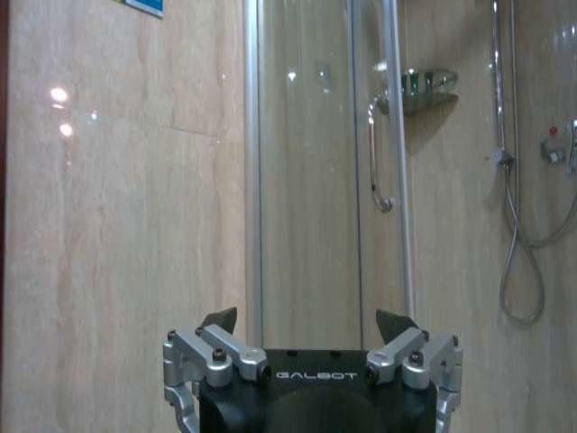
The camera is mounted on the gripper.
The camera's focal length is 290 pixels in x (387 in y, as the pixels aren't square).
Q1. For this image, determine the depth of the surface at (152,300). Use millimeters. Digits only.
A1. 648

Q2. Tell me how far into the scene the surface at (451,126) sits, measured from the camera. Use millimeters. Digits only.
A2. 1153

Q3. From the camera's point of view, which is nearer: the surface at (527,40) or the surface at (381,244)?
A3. surface at (381,244)

